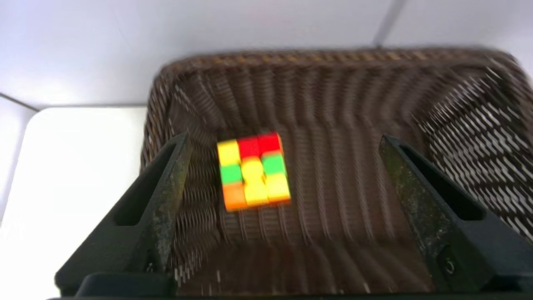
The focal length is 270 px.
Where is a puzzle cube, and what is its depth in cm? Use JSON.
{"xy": [254, 180], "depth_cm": 23.0}
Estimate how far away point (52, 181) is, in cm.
33.3
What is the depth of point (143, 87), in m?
0.308
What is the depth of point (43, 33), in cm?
22.7
